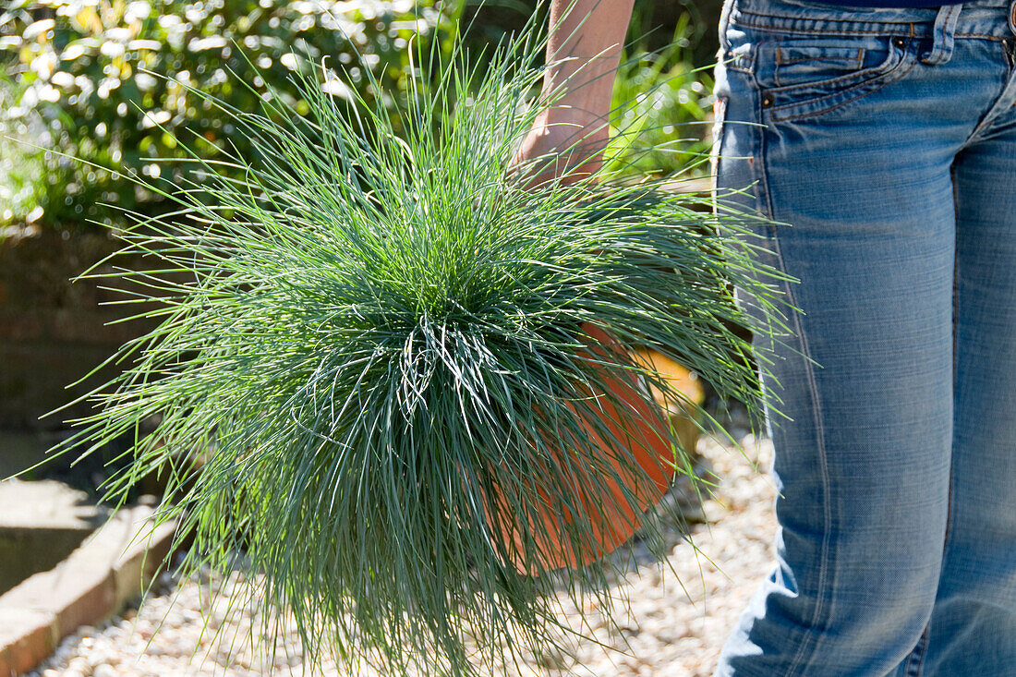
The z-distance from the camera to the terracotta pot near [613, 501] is 43.0 inches.
